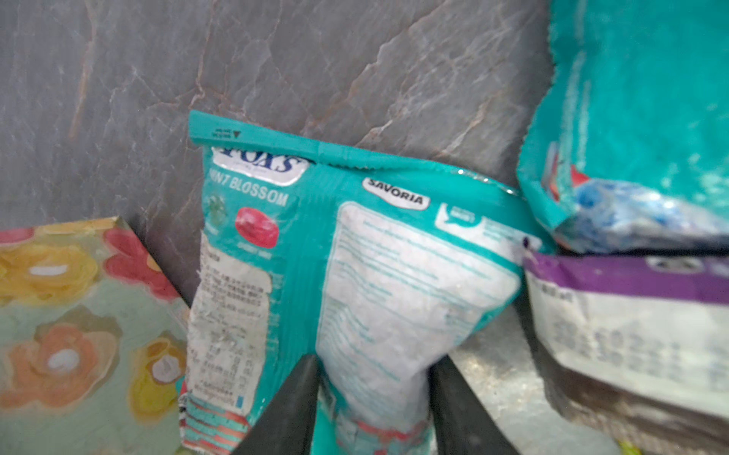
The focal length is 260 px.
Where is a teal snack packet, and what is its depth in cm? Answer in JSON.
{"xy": [360, 250], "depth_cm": 7.8}
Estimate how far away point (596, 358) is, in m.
0.061
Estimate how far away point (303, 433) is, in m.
0.076
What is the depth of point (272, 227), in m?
0.087
